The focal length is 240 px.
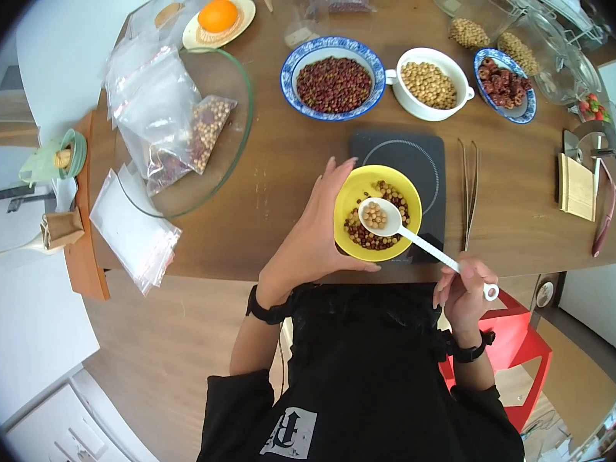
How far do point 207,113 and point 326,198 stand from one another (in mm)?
233

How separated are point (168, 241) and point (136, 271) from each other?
105mm

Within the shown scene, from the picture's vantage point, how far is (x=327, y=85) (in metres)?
0.279

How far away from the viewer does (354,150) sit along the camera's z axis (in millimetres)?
329

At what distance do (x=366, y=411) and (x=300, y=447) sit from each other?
0.219 metres

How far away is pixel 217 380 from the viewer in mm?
309

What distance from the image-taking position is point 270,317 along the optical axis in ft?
0.992

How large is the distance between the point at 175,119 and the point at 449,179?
17.45 inches

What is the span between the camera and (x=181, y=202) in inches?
14.17

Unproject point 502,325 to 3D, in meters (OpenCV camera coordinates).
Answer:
(0.718, 0.342, 0.604)

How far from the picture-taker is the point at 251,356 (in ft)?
1.063

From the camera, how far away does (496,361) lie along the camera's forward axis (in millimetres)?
651

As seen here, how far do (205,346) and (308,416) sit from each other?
125.3cm

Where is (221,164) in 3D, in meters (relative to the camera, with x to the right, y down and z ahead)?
(-0.137, -0.105, 0.348)

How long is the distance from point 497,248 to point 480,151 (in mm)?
162

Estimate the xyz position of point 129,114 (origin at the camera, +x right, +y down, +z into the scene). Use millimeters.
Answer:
(-289, -193, 269)

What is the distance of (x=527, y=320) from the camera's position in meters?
0.594

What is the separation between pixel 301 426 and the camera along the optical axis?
0.205 meters
